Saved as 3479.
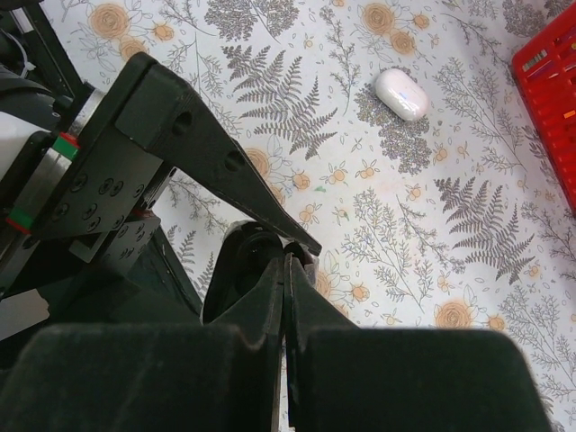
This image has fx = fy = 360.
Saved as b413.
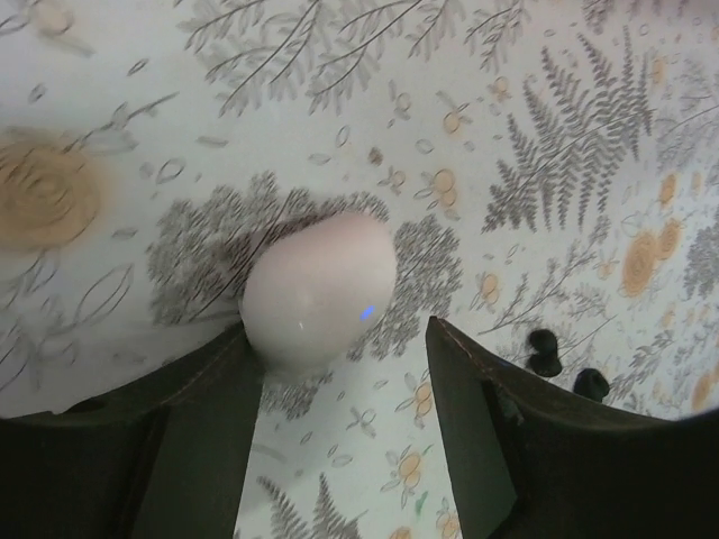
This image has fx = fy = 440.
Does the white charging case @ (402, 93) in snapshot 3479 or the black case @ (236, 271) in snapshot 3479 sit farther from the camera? white charging case
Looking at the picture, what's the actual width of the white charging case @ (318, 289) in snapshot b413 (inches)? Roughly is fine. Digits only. 2
